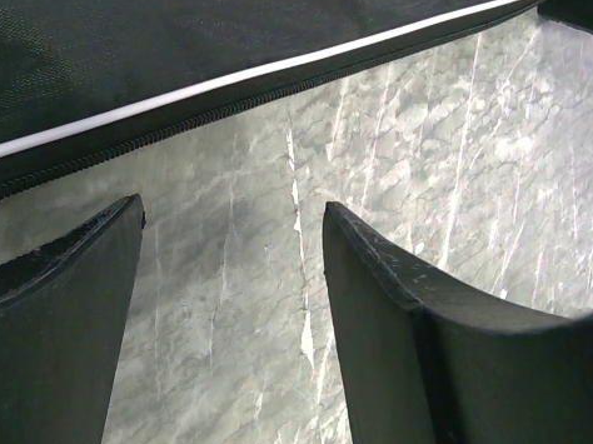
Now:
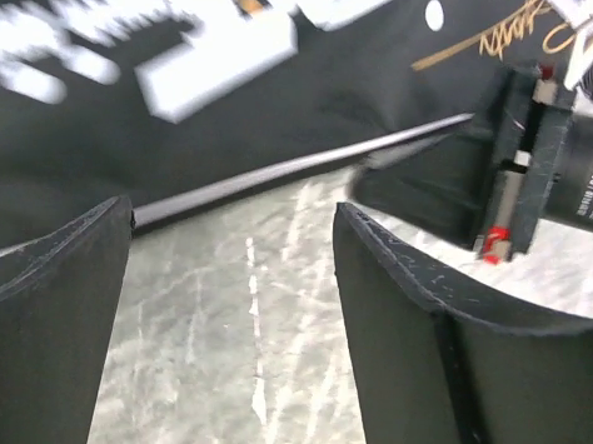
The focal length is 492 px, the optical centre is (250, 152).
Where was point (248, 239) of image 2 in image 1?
[287, 131]
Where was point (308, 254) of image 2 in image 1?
[355, 151]
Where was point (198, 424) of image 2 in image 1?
[238, 378]
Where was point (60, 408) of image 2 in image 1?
on the gripper
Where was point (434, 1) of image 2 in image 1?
out of view
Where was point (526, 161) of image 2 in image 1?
out of view
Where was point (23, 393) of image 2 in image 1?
on the gripper
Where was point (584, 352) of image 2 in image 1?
on the gripper
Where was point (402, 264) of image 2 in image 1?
on the gripper
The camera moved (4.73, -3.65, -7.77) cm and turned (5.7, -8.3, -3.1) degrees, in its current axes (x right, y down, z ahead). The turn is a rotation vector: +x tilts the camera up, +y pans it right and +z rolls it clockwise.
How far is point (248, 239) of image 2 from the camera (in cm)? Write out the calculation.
Same point in image 1: (287, 131)
Lens distortion: small
Without the rotation = (287, 131) rotated by (-5.7, 8.3, 3.1) degrees = (360, 184)
Parallax in x = 360 - 248 = 112 px
Pixels from centre = 360 - 250 = 110 px
Depth = (focal length * move right - pixels from centre * move ahead) / parallax = (492 * 4.73 - 110 * (-7.77)) / 112 = (2327.16 - (-854.7)) / 112 = 3181.86 / 112 = 28.4 cm
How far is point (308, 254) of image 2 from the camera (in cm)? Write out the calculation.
Same point in image 1: (355, 151)
Lens distortion: small
Without the rotation = (355, 151) rotated by (-5.7, 8.3, 3.1) degrees = (432, 209)
Parallax in x = 432 - 308 = 124 px
Pixels from centre = 432 - 250 = 182 px
Depth = (focal length * move right - pixels from centre * move ahead) / parallax = (492 * 4.73 - 182 * (-7.77)) / 124 = (2327.16 - (-1414.14)) / 124 = 3741.3 / 124 = 30.2 cm
